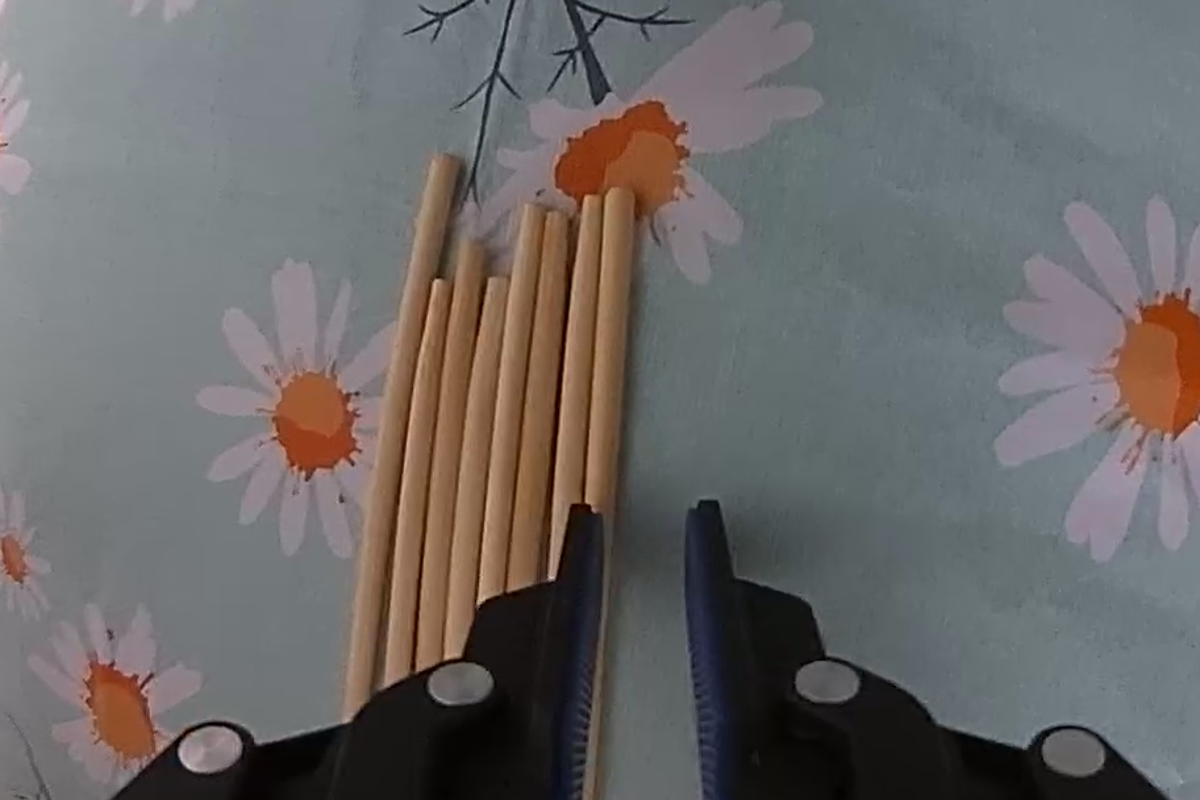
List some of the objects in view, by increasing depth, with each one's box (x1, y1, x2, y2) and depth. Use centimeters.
1. wooden chopstick: [413, 241, 486, 670], 13.8 cm
2. wooden chopstick: [380, 280, 451, 688], 13.9 cm
3. wooden chopstick: [342, 154, 462, 718], 14.0 cm

